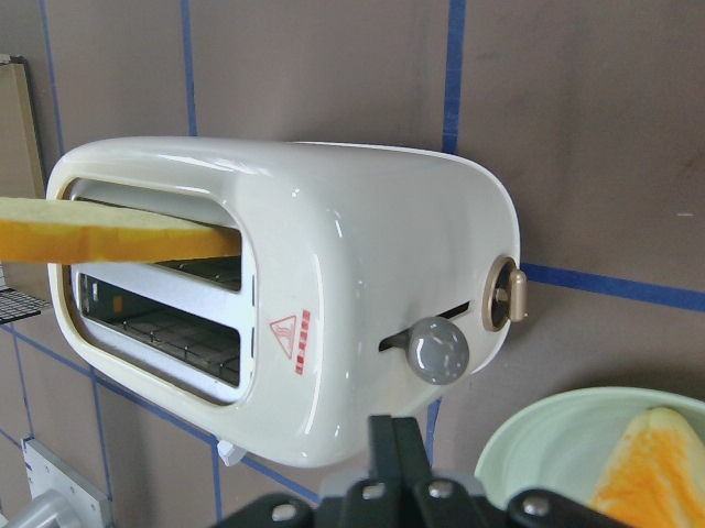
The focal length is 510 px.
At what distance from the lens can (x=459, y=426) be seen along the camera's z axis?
350 mm

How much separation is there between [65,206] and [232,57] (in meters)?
0.236

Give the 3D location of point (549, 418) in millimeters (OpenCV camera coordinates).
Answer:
(112, 89, 295)

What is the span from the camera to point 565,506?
4.13 inches

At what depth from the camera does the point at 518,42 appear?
0.276 metres

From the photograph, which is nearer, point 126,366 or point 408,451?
point 408,451

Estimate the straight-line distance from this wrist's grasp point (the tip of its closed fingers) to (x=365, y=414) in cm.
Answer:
2.8

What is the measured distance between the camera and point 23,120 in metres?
0.601

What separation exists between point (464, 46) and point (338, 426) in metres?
0.224

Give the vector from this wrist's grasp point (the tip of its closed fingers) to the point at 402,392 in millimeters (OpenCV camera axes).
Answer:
(7, -7, 40)

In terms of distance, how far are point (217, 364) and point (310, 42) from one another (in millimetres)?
236

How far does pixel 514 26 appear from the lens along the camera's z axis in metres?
0.275

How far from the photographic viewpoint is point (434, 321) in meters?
0.186

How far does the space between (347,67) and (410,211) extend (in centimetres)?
18.2

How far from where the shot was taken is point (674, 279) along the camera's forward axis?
10.09 inches

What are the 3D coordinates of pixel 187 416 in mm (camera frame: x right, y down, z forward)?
(-77, 70, 237)

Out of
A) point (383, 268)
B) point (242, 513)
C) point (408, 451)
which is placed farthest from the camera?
point (383, 268)

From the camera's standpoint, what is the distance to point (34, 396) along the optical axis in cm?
80.7

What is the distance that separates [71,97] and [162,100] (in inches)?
6.51

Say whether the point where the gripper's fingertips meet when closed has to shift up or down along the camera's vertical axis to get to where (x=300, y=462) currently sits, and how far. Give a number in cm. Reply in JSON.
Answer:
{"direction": "down", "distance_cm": 2.0}

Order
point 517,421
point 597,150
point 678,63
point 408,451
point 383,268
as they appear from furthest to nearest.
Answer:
point 517,421, point 597,150, point 678,63, point 383,268, point 408,451

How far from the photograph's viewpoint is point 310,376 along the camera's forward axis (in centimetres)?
18.4

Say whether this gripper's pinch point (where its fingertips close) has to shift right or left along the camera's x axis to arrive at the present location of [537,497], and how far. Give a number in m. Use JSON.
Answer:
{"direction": "right", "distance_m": 0.026}

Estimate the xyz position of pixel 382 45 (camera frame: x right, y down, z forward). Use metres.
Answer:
(0.018, -0.138, 0.324)

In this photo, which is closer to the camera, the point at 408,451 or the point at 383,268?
the point at 408,451

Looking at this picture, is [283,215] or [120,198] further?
[120,198]

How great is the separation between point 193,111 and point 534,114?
11.52 inches
